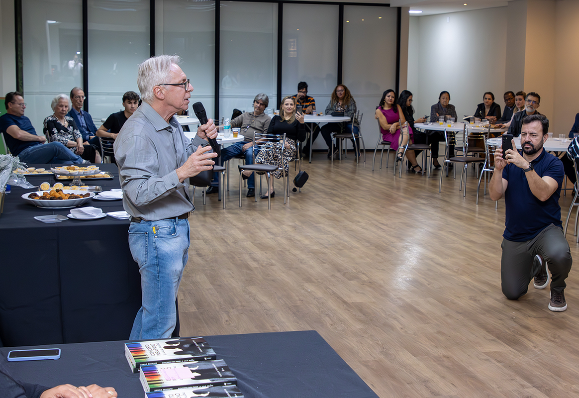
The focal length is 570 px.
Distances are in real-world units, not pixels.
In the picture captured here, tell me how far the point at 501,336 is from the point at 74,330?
8.14 ft

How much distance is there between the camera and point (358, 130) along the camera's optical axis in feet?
38.7

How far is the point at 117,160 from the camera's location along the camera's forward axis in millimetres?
2391

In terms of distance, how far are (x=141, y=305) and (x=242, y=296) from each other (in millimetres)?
1214

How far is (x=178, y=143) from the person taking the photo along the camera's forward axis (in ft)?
8.36

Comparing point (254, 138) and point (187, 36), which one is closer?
point (254, 138)

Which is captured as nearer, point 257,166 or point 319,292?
point 319,292

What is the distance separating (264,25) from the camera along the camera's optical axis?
40.8ft

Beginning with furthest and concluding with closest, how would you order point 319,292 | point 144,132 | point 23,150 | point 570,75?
point 570,75 > point 23,150 > point 319,292 > point 144,132

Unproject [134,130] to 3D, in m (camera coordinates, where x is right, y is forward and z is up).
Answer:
(-0.65, 2.37, 0.28)

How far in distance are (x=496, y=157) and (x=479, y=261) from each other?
4.68 ft

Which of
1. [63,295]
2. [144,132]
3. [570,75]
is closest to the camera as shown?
[144,132]

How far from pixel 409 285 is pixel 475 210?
314 centimetres

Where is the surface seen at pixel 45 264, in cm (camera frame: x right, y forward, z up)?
(-122, 286, -33)

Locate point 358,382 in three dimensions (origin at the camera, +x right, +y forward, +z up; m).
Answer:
(0.20, 1.68, -0.54)

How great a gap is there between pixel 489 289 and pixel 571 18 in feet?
30.5

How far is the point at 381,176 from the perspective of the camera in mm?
9836

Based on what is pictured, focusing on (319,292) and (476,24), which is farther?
(476,24)

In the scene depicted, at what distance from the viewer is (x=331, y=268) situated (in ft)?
15.9

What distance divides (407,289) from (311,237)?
5.53ft

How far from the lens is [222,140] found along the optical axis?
714 cm

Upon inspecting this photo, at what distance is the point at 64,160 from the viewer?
267 inches

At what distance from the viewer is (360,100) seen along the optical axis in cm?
1317
